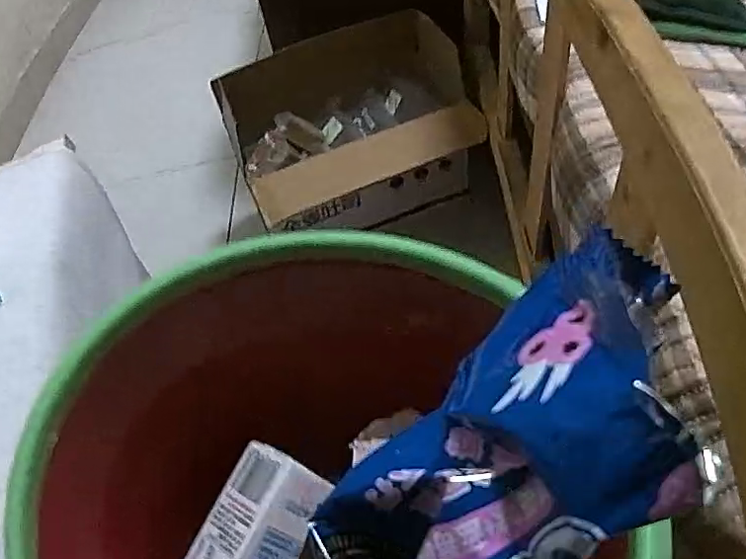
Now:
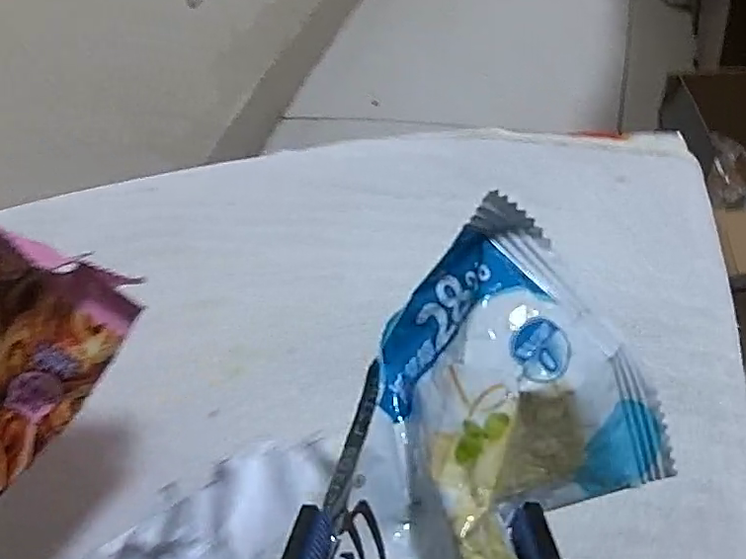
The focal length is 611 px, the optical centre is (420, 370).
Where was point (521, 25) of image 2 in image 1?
[166, 79]
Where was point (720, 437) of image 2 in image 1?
[24, 310]
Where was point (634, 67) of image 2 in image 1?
hidden
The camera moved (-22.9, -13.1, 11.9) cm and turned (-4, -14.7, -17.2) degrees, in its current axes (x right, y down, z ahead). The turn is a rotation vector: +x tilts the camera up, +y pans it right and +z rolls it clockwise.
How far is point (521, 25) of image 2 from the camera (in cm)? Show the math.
Same point in image 1: (166, 79)
Lens distortion: too large to triangulate
Estimated depth ≈ 104.0 cm
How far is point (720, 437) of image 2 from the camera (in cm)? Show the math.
Same point in image 1: (24, 310)
Lens distortion: too large to triangulate
Estimated depth ≈ 20.5 cm
